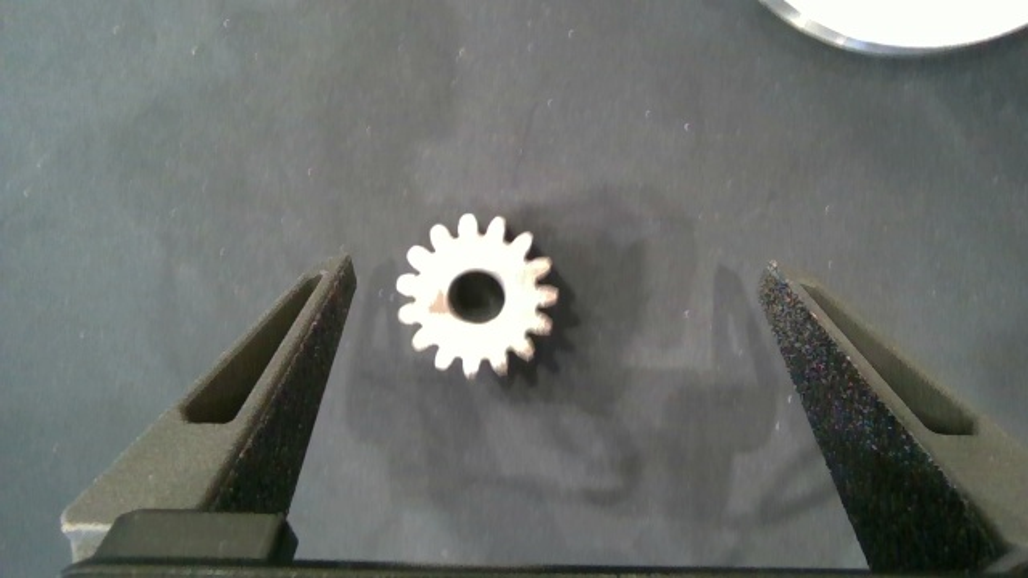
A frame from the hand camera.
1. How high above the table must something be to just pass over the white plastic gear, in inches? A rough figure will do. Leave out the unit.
1
